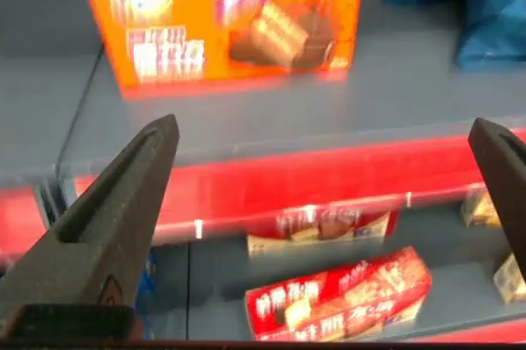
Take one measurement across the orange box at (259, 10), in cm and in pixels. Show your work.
True size ≈ 18.5 cm
Edges: (93, 10), (357, 10)
Size in pixels = 357 − 93 = 264 px
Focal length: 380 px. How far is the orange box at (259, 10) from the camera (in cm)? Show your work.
Distance = focal length × true size ÷ size in pixels = 380 × 18.5 ÷ 264 = 26.6 cm
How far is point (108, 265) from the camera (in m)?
0.077
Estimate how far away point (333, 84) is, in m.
0.302
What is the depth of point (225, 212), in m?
0.247
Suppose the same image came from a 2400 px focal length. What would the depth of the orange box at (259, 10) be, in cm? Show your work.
Distance = focal length × true size ÷ size in pixels = 2400 × 18.5 ÷ 264 = 168.2 cm
